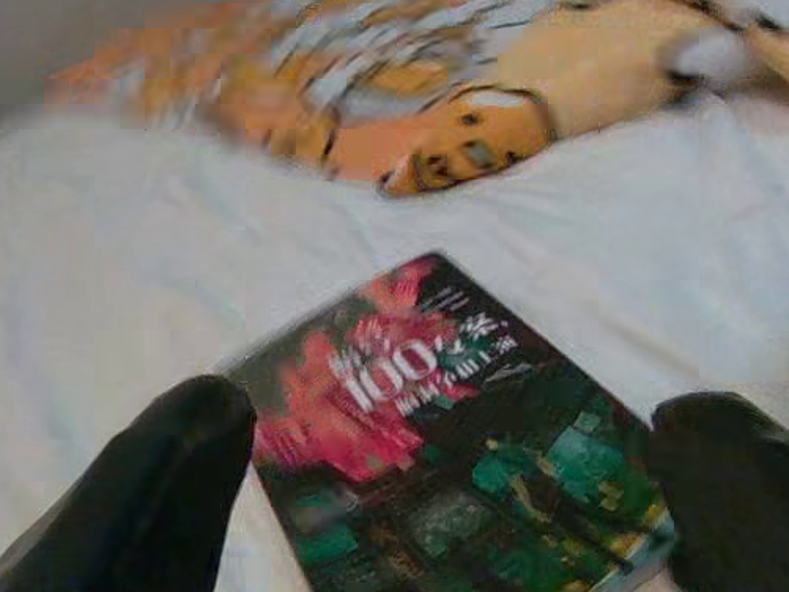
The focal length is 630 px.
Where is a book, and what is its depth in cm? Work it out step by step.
Position in the image: (465, 498)
Endpoints: (299, 563), (596, 384)
Apparent size = √((596 − 299)² + (563 − 384)²) = 347 px
True size ≈ 14.4 cm
Depth = focal length × true size ÷ apparent size = 630 × 14.4 ÷ 347 = 26.1 cm
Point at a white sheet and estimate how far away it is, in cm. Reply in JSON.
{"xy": [93, 260], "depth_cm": 50.3}
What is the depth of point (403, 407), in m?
0.288
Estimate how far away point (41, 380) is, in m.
0.387
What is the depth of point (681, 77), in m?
0.413
